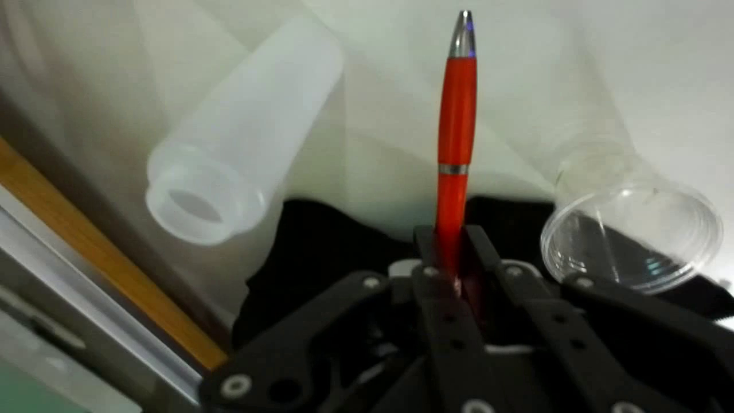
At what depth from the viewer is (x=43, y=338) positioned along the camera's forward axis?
416 mm

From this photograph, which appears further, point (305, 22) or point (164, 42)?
point (164, 42)

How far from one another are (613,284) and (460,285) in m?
0.053

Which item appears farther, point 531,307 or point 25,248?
point 25,248

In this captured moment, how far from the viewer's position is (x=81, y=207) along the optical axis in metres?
0.468

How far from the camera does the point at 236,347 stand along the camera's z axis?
0.446 metres

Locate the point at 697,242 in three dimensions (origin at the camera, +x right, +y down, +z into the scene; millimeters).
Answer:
(262, 28, 338)

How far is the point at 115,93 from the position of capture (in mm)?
360

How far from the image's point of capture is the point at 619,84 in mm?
275

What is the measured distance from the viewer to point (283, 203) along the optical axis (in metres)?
0.400

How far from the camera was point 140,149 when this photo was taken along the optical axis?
1.298ft

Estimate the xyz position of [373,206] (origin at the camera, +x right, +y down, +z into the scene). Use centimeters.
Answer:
(0.2, -0.2, 38.4)

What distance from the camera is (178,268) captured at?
1.653 ft

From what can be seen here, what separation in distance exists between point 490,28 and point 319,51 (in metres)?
0.115

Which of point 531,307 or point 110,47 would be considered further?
point 110,47

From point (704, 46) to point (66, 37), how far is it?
0.450 meters

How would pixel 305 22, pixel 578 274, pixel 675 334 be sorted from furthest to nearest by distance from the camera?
pixel 305 22 > pixel 578 274 > pixel 675 334

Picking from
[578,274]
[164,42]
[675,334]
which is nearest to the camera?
[675,334]

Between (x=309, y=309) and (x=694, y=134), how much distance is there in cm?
30.5

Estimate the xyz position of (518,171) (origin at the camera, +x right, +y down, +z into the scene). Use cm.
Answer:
(11.6, -2.9, 33.1)

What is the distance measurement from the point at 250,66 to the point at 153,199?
10.3cm

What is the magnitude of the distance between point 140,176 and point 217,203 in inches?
11.44

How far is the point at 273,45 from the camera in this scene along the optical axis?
26.7 centimetres
